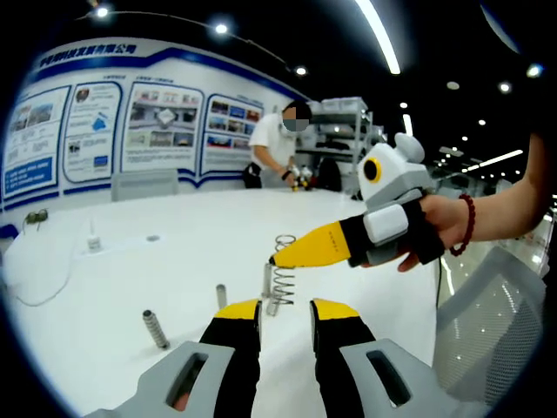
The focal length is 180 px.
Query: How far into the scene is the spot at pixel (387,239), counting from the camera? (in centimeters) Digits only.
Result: 11.1
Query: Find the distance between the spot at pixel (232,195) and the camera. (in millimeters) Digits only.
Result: 1077
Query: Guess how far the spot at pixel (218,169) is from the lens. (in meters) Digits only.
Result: 2.349
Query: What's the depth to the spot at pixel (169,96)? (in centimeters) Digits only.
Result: 151.1
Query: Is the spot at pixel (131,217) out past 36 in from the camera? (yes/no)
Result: no
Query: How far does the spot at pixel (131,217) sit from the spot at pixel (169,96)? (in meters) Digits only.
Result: 1.847
